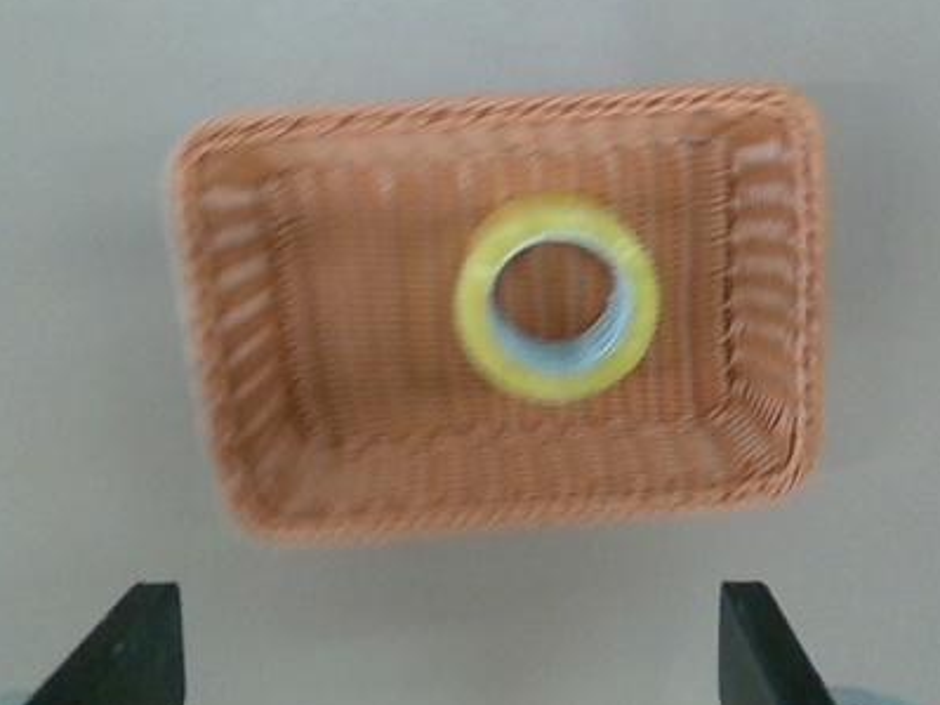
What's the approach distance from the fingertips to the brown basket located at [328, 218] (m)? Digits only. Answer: 0.375
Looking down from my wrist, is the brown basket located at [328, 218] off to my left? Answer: yes
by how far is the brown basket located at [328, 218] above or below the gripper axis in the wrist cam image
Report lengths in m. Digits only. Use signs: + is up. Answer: +0.053
